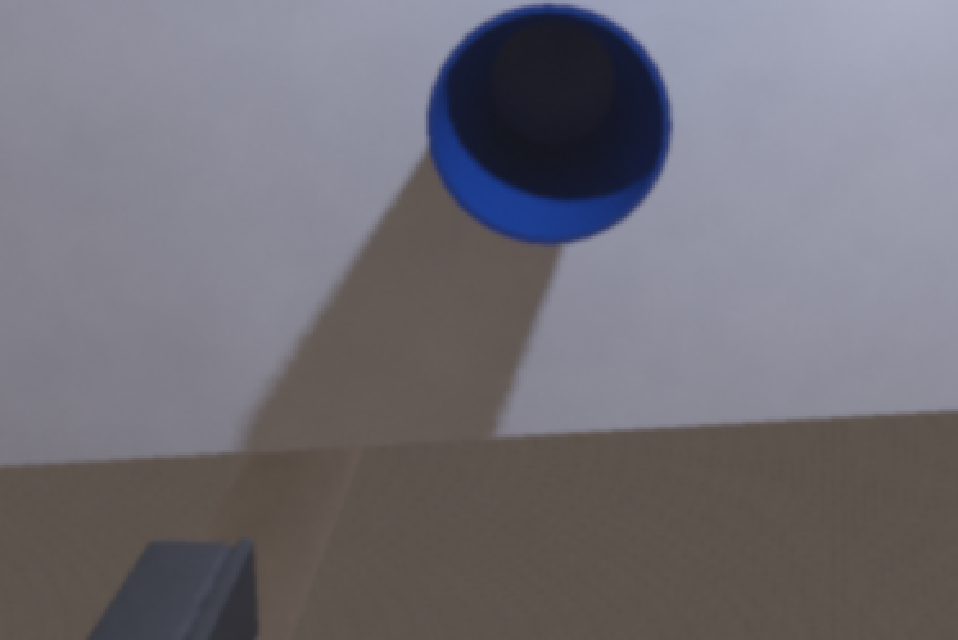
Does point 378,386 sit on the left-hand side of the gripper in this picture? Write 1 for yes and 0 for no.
1

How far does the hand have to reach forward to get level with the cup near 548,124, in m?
0.359 metres

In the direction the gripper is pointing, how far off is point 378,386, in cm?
36.9 centimetres

